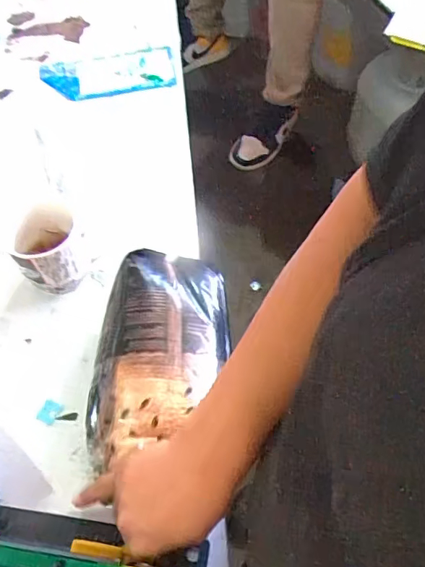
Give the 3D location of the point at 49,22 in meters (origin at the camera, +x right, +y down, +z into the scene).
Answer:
(-0.316, -0.507, 0.936)

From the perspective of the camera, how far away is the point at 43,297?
60.7cm

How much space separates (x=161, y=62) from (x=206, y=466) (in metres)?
0.72

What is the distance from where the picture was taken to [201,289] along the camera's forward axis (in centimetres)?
48.0

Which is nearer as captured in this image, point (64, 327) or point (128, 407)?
point (128, 407)

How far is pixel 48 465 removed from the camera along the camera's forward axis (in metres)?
0.50

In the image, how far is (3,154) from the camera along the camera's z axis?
2.627ft

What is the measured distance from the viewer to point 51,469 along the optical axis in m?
0.50

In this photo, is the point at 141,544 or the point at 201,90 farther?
the point at 201,90

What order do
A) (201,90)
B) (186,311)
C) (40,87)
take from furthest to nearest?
(201,90)
(40,87)
(186,311)

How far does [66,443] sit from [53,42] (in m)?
0.73

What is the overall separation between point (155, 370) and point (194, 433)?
0.08m

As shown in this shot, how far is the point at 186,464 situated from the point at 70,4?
910 mm

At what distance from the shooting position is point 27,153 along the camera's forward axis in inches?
31.19

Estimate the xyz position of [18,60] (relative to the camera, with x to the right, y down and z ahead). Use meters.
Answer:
(-0.351, -0.405, 0.876)

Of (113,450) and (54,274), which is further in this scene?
(54,274)

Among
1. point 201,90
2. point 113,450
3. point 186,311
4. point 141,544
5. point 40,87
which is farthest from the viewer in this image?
point 201,90

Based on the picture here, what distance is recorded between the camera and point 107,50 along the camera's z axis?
857mm

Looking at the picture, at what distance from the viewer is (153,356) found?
418 millimetres

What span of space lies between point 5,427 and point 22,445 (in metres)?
0.03

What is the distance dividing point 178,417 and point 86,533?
0.17 meters

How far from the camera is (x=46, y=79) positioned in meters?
0.83

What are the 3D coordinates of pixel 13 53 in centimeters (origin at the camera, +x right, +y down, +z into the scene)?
(-36.3, -42.1, 88.2)
